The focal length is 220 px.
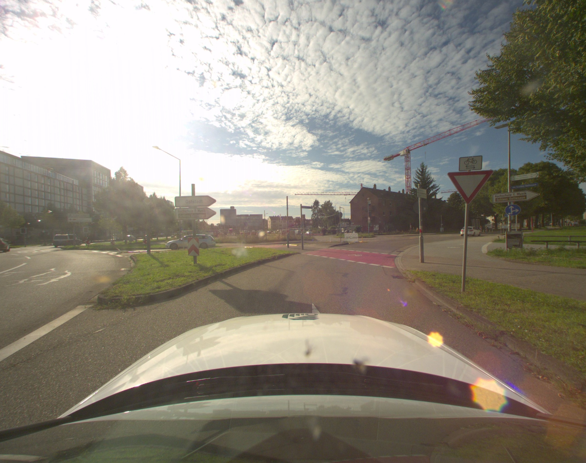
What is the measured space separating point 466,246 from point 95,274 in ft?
71.7

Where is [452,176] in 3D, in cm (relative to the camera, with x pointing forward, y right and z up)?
(507, 358, 122)

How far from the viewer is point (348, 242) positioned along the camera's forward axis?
75.9 feet

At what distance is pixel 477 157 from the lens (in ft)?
16.0

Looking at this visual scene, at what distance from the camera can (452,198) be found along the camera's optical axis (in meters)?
72.2

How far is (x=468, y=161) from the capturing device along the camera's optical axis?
493 centimetres

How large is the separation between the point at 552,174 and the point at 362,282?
37.4ft

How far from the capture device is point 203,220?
948 cm

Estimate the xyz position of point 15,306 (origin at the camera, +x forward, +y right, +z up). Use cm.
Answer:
(476, -611, -163)

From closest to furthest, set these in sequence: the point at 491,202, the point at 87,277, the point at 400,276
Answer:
1. the point at 400,276
2. the point at 87,277
3. the point at 491,202

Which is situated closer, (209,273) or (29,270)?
(209,273)

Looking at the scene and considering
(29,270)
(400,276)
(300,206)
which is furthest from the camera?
(300,206)

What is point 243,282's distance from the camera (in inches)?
262

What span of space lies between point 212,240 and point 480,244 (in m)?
23.6

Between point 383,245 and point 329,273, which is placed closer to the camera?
point 329,273

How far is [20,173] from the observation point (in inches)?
2979

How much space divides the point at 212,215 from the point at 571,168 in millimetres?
14332

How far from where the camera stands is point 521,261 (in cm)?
922

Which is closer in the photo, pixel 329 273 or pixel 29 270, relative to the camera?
pixel 329 273

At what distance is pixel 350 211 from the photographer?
6531cm

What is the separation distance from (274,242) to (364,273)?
21055mm

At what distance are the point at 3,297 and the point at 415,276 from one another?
10763mm

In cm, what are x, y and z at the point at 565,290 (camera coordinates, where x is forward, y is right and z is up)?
(505, 618, -138)
